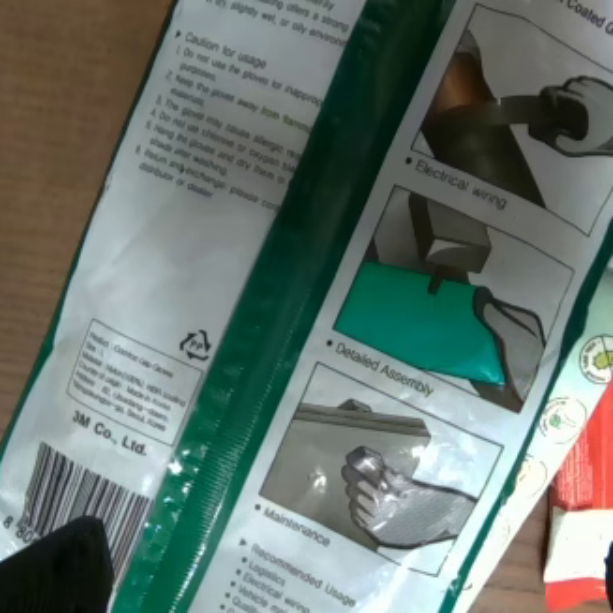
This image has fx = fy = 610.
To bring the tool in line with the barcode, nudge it left.
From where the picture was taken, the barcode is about 0.165 m away.
